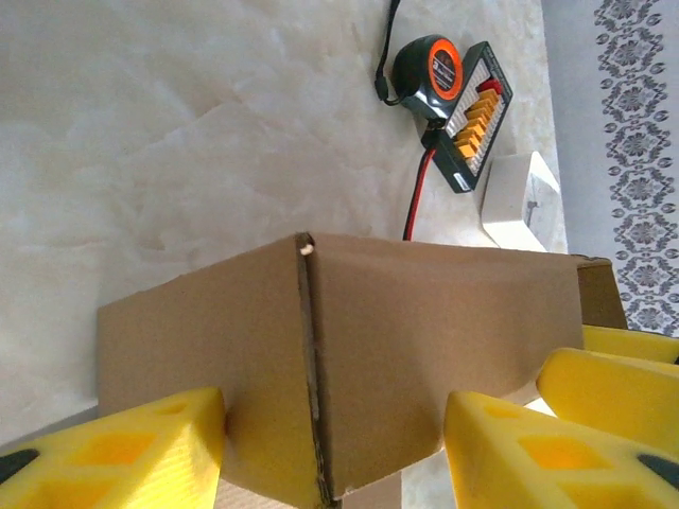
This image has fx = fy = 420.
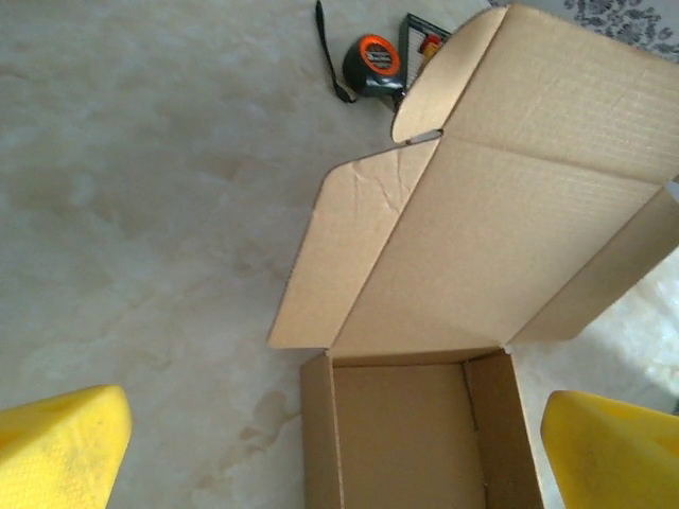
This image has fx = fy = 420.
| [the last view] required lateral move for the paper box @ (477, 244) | Right. |
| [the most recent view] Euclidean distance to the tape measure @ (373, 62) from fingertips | 38 centimetres. |
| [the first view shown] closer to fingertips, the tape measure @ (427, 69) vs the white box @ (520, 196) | The tape measure. |
